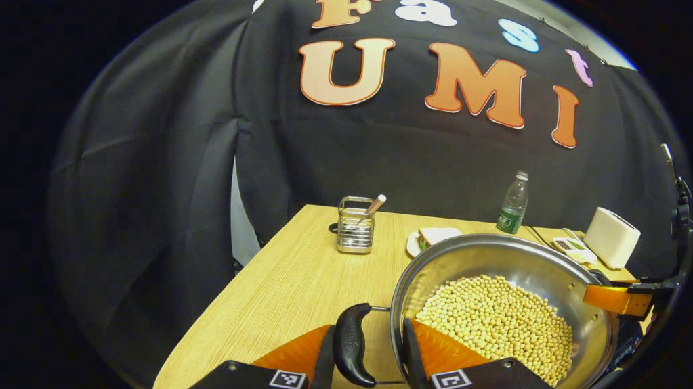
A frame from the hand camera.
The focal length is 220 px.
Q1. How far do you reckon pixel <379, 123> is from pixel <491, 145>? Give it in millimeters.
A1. Estimated: 395 mm.

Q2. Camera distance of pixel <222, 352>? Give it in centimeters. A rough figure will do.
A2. Its depth is about 17 cm.

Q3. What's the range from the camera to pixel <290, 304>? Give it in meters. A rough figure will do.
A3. The depth is 0.28 m.

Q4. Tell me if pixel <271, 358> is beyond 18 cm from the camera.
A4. No.

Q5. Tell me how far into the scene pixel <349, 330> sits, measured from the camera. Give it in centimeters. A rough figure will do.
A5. That's 12 cm.

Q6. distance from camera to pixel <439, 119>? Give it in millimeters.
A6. Depth: 627 mm.

